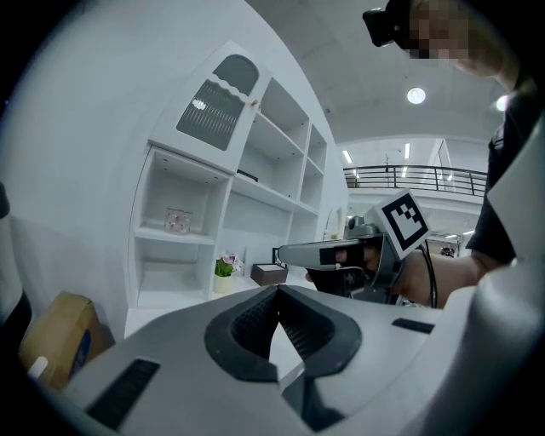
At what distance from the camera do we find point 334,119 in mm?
3746

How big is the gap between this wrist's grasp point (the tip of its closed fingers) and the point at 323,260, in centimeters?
5.8

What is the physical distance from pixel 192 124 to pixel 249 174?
0.460 metres

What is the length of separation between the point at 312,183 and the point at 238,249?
2.443 feet

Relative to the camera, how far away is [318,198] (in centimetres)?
95.2

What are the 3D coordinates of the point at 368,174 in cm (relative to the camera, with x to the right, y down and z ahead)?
(358.2, -168.4, 410.7)

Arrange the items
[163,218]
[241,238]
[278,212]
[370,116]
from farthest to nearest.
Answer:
[370,116]
[278,212]
[241,238]
[163,218]

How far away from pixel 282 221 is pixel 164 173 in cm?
82.1

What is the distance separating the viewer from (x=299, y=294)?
0.089 meters

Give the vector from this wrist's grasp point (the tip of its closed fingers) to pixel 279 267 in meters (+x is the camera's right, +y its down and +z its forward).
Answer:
(0.030, 0.267, 0.702)

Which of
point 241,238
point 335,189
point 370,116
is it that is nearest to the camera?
point 241,238

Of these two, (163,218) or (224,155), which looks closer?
(224,155)

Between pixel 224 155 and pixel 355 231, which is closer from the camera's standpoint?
pixel 355 231

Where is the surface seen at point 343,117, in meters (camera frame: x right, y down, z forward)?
(2.488, -3.661, 3.548)

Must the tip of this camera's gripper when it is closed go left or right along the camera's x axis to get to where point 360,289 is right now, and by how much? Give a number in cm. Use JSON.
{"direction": "right", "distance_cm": 9.8}

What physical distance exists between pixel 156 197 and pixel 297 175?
745mm

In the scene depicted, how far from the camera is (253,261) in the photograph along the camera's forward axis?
82.9 centimetres

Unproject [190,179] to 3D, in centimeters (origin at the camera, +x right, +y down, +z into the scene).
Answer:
(-38.8, -18.6, 52.2)

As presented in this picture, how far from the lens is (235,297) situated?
0.081 metres

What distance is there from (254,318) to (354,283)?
146 mm

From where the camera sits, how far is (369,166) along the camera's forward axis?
400.5 centimetres

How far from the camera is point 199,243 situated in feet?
1.272

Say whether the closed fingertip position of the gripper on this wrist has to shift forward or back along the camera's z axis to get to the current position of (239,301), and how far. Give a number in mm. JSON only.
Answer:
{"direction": "back", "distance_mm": 33}

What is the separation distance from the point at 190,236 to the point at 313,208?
83.5cm

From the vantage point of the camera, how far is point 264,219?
88.6cm

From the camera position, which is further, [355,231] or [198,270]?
[198,270]

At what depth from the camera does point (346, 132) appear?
3723 mm
